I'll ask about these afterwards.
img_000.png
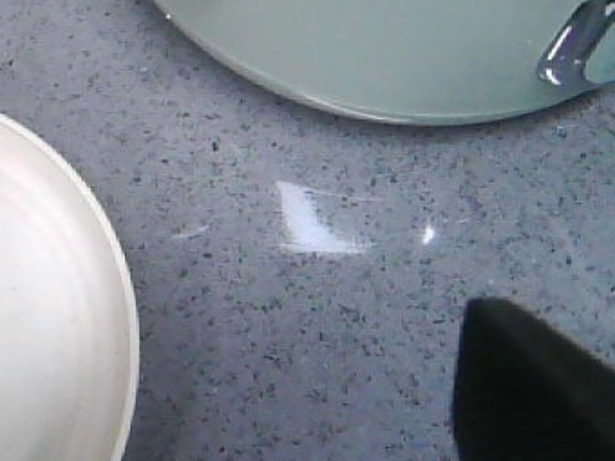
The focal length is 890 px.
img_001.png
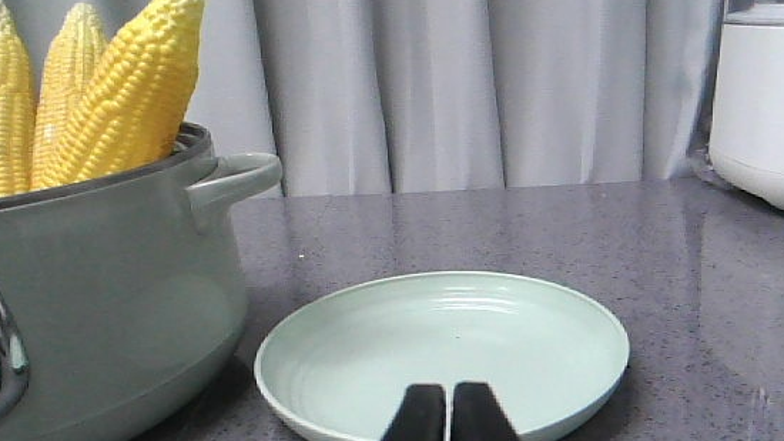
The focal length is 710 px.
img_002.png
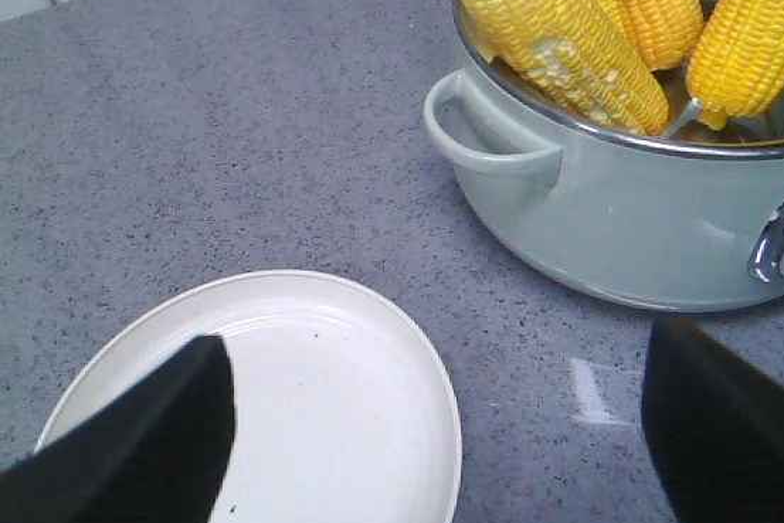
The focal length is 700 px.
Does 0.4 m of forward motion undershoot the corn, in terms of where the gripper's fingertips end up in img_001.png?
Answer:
no
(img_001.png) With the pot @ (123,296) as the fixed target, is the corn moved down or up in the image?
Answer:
down
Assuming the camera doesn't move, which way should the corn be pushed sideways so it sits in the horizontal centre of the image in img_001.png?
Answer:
right
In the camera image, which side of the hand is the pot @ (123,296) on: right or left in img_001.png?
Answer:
left
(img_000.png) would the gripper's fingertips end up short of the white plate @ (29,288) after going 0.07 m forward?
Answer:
yes
